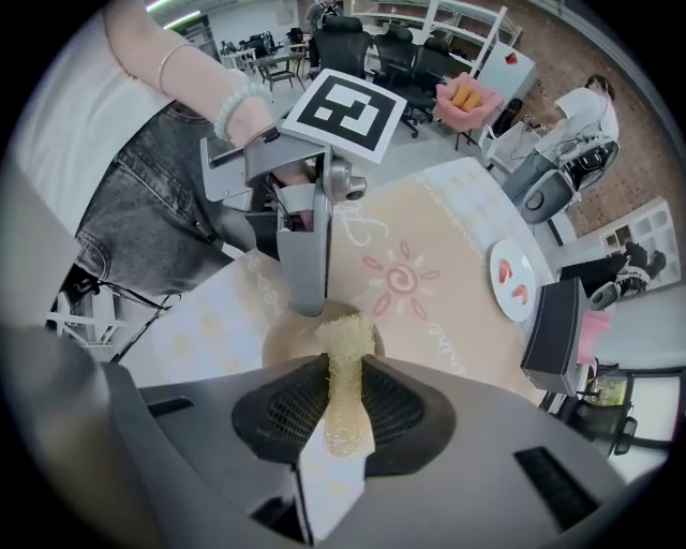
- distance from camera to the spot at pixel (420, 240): 9.3 in
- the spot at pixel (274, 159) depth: 3.1 in
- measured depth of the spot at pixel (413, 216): 9.7 in
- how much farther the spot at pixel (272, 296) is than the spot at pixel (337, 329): 3.6 in
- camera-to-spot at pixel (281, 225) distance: 4.0 in
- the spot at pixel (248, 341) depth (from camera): 7.3 in
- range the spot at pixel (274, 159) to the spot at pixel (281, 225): 1.6 in
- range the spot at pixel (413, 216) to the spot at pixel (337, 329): 8.9 in
